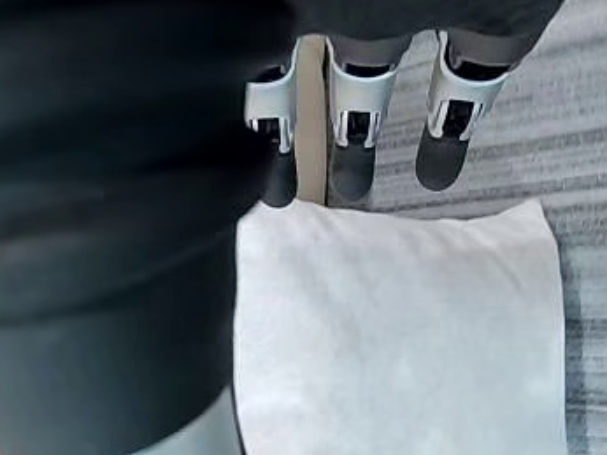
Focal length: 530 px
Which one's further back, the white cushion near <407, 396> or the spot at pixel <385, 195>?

the spot at pixel <385, 195>

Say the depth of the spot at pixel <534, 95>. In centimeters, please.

58.8 cm

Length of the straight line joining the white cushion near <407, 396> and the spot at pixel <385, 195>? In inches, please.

11.8 in

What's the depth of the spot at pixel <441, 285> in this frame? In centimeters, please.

47.8 cm

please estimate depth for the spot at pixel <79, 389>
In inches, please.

2.4 in

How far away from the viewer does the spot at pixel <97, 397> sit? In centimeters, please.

6.2 cm

